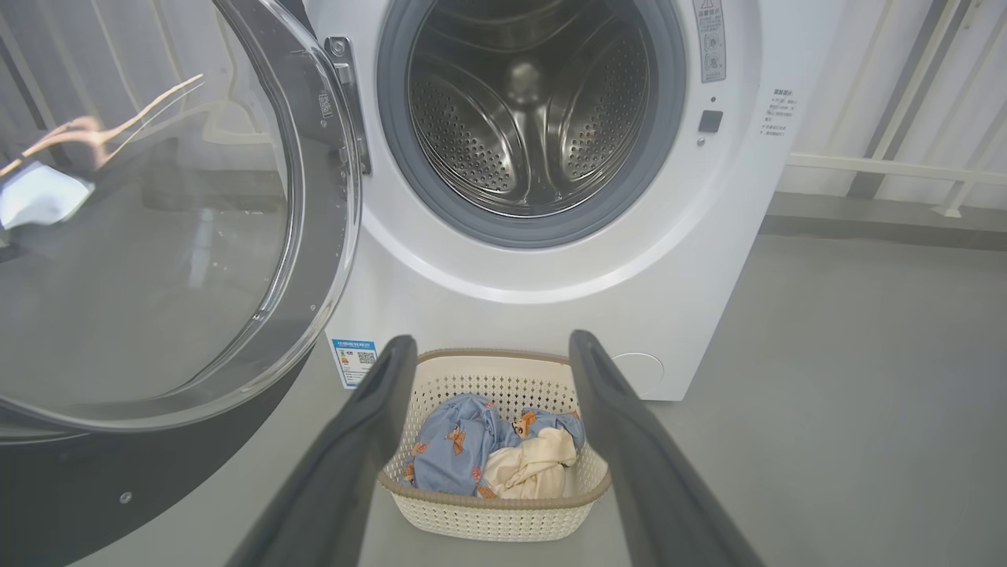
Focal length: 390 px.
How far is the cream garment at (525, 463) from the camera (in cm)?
51.2
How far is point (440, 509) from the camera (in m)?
0.41
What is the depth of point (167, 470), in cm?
24.3
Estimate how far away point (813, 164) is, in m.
1.25
